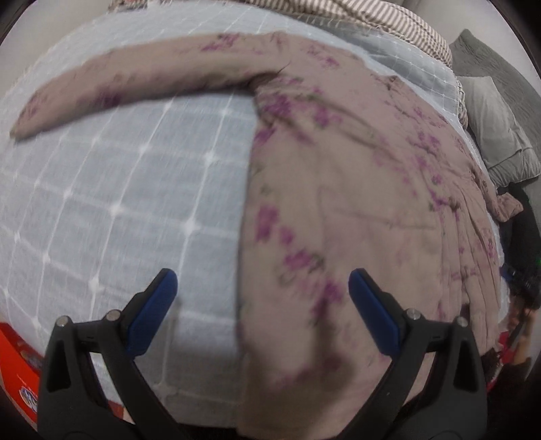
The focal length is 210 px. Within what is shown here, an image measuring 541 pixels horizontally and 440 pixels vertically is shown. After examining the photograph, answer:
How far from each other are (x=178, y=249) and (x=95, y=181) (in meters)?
0.114

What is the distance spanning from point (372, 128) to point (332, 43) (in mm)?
460

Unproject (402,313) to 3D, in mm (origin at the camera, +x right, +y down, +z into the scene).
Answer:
(58, 41, 64)

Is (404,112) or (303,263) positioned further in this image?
(404,112)

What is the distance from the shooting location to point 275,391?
0.097m

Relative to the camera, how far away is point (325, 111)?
7.94 inches

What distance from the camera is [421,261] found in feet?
0.537

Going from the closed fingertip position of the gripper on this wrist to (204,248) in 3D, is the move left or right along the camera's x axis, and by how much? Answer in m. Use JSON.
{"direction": "left", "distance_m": 0.045}

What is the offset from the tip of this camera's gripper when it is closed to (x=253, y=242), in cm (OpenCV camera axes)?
(-0.6, -1.5, 0.8)

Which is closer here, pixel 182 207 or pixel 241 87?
pixel 182 207

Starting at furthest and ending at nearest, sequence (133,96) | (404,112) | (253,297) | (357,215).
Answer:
(404,112) > (133,96) > (357,215) > (253,297)

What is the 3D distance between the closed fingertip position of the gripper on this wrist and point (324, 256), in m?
0.048

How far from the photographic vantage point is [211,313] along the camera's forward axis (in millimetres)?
140

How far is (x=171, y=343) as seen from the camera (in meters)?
0.121

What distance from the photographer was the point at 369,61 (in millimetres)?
474

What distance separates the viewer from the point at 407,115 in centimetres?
31.6

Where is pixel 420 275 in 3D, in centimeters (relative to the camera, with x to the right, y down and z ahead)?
(16.0, 6.3, 15.8)

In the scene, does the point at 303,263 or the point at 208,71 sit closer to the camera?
the point at 303,263

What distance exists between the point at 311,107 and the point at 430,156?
0.817 ft

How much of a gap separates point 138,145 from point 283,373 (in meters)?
0.235

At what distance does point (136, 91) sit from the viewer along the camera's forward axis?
7.30 inches

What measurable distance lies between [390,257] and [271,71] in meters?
0.245

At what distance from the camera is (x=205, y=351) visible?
0.125 meters

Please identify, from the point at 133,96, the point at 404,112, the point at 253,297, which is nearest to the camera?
the point at 253,297

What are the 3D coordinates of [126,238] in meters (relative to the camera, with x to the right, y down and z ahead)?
(-0.112, 0.020, 0.144)

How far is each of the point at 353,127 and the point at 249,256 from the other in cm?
18.2

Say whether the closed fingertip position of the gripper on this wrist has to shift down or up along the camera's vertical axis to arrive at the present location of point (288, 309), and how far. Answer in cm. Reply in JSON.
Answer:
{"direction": "down", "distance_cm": 2.8}
